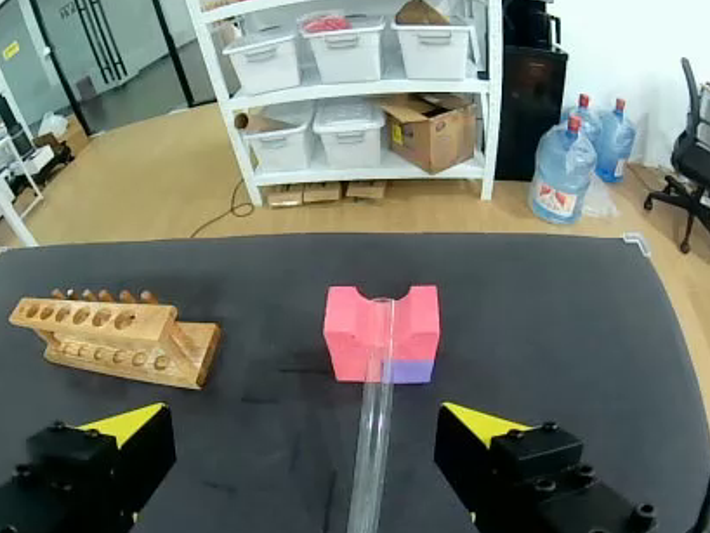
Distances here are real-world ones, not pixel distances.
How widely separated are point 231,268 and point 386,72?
1273 mm

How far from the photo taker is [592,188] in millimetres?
1625

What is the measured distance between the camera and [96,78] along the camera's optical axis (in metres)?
2.830

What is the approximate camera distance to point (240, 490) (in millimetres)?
241

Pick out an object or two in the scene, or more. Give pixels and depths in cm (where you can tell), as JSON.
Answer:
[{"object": "test tube", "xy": [368, 433]}, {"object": "pink block", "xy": [382, 332], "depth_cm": 25.3}]

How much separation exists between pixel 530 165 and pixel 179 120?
9.693 feet

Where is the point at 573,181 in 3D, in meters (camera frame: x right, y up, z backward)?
(0.926, 0.359, -1.318)

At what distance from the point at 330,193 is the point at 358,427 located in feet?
5.071

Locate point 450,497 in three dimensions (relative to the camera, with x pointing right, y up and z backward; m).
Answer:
(0.076, -0.170, -0.229)

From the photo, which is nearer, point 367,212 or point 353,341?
point 353,341

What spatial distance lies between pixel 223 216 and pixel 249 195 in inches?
7.77

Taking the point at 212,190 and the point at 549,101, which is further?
the point at 212,190

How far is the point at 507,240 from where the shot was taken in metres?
0.406

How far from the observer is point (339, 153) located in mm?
1576

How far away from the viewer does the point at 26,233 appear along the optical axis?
1264 millimetres

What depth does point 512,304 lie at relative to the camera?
0.344 metres

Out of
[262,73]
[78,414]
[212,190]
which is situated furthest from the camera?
[212,190]

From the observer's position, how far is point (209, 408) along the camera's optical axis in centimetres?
29.3
